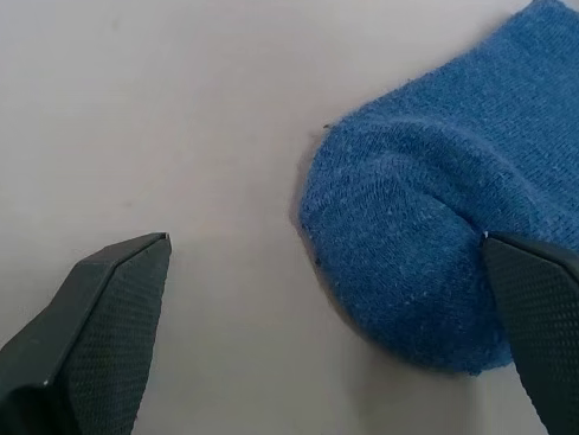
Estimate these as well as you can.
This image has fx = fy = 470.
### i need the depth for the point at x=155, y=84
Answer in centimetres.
It's 13.1 cm away.

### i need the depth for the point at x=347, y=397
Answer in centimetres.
It's 9.5 cm away.

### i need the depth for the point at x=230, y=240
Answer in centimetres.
It's 10.9 cm away.

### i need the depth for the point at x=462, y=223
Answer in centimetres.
It's 10.4 cm away.

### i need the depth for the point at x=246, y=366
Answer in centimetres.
It's 9.4 cm away.

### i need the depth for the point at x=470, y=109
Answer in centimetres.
It's 14.2 cm away.

